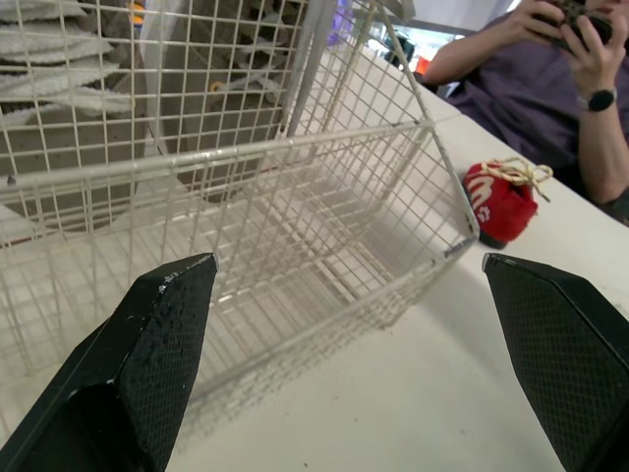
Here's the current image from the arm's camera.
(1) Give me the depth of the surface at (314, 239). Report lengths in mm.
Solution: That's 305 mm.
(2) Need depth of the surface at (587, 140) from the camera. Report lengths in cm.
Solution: The depth is 74.1 cm.
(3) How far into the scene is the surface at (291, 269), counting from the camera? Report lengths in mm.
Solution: Approximately 281 mm.
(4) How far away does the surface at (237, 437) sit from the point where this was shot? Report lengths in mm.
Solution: 192 mm.
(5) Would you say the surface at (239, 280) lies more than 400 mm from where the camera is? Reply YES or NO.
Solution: NO.
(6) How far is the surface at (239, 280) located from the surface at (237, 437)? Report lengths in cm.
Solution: Straight line: 9.6 cm.
